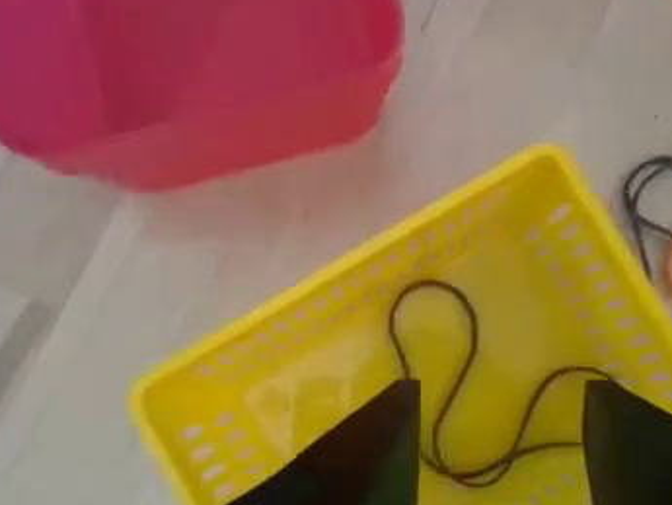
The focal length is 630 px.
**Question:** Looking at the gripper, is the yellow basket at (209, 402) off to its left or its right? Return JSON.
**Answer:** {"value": "left"}

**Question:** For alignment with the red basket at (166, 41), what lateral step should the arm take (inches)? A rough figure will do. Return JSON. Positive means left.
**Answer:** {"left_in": 4}

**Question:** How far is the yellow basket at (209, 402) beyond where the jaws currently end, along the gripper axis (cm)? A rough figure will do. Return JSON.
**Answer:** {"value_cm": 9}

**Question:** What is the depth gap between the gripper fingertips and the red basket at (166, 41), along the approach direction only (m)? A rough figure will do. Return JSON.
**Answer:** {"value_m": 0.17}

